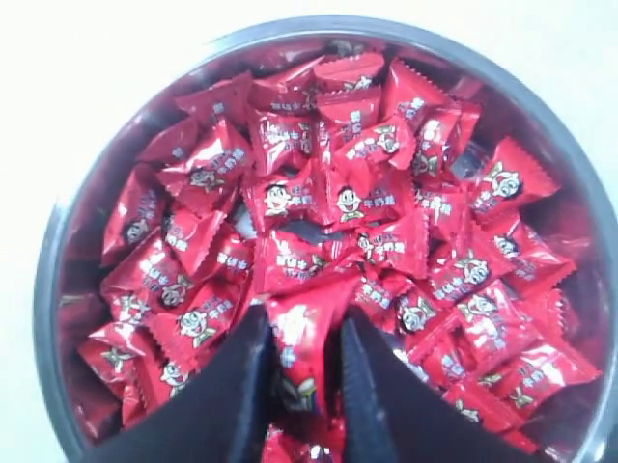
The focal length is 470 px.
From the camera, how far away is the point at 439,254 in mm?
211

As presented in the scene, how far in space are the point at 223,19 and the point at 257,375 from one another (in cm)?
20.2

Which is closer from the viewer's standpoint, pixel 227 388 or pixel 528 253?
pixel 227 388

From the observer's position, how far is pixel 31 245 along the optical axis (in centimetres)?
22.7

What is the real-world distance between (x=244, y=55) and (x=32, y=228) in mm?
131

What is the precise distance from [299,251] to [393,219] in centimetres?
4.5

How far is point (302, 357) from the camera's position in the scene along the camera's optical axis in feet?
0.308

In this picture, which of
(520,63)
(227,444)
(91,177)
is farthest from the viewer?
(520,63)

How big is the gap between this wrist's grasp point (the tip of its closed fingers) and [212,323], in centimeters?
9.3

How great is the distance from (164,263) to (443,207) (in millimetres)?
123

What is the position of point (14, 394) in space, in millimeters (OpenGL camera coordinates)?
(-134, -84, -220)

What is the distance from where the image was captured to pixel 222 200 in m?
0.211

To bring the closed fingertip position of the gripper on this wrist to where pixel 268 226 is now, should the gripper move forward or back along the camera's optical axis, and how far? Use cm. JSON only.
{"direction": "forward", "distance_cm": 8.7}

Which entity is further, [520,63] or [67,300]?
[520,63]

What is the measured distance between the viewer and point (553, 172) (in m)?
0.197

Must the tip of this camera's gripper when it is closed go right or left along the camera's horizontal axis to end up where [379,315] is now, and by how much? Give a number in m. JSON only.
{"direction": "right", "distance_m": 0.030}

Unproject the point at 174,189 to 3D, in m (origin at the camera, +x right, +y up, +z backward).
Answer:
(-0.056, 0.010, -0.202)

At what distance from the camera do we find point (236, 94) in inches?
7.72

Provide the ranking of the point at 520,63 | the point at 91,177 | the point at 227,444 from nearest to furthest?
the point at 227,444 → the point at 91,177 → the point at 520,63

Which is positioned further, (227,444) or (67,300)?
(67,300)

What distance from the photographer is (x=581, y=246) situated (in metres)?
0.196

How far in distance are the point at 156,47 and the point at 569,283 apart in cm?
21.8

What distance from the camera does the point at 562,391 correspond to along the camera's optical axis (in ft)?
0.641

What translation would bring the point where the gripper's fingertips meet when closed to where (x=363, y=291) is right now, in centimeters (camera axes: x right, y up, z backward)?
(2.4, -0.2, -8.1)

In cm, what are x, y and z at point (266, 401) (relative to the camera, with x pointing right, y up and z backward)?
(-0.6, -2.9, -7.4)

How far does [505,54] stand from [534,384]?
0.153 metres

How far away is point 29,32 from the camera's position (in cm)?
23.8
